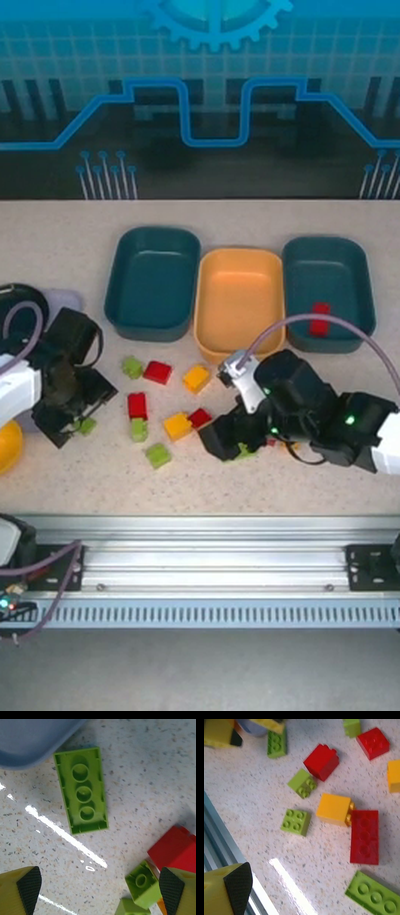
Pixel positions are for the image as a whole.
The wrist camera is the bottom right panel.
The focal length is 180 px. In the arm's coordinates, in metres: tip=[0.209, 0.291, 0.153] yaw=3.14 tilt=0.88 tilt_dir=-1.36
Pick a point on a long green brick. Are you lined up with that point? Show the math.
Long green brick: at (376, 894)
Spot straight below the gripper: (355, 876)
Gap right in the picture ≈ 0.022 m
Gap up in the picture ≈ -0.018 m
Picture right, in the arm's axes = (cos(yaw), sin(yaw)) = (cos(3.14), sin(3.14)) = (-1.000, 0.002)
Picture up, in the arm's axes = (-sin(yaw), cos(yaw)) = (-0.002, -1.000)
Move = gap right * picture right + gap up * picture up = 0.022 * (-1.000, 0.002) + (-0.018) * (-0.002, -1.000) = (-0.022, 0.018) m
New position = tip + move = (0.209, 0.291) + (-0.022, 0.018) = (0.187, 0.309) m
Length of the move = sqrt((-0.022)^2 + 0.018^2) = 0.028 m
Lined up (within 0.02 m)? 0.028 >= 0.02, so no
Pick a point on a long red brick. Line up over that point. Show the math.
Long red brick: at (364, 835)
Spot straight below the gripper: (355, 876)
Gap right in the picture ≈ 0.016 m
Gap up in the picture ≈ 0.045 m
Picture right, in the arm's axes = (cos(yaw), sin(yaw)) = (cos(3.14), sin(3.14)) = (-1.000, 0.002)
Picture up, in the arm's axes = (-sin(yaw), cos(yaw)) = (-0.002, -1.000)
Move = gap right * picture right + gap up * picture up = 0.016 * (-1.000, 0.002) + 0.045 * (-0.002, -1.000) = (-0.016, -0.045) m
New position = tip + move = (0.209, 0.291) + (-0.016, -0.045) = (0.193, 0.246) m
Length of the move = sqrt((-0.016)^2 + (-0.045)^2) = 0.048 m
Lined up before the move (within 0.02 m)? 0.048 >= 0.02, so no
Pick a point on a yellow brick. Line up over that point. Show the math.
Yellow brick: at (334, 809)
Spot straight below the gripper: (355, 876)
Gap right in the picture ≈ -0.017 m
Gap up in the picture ≈ 0.078 m
Picture right, in the arm's axes = (cos(yaw), sin(yaw)) = (cos(3.14), sin(3.14)) = (-1.000, 0.002)
Picture up, in the arm's axes = (-sin(yaw), cos(yaw)) = (-0.002, -1.000)
Move = gap right * picture right + gap up * picture up = -0.017 * (-1.000, 0.002) + 0.078 * (-0.002, -1.000) = (0.017, -0.078) m
New position = tip + move = (0.209, 0.291) + (0.017, -0.078) = (0.226, 0.213) m
Length of the move = sqrt(0.017^2 + (-0.078)^2) = 0.080 m
Lined up before the move (within 0.02 m)? 0.080 >= 0.02, so no
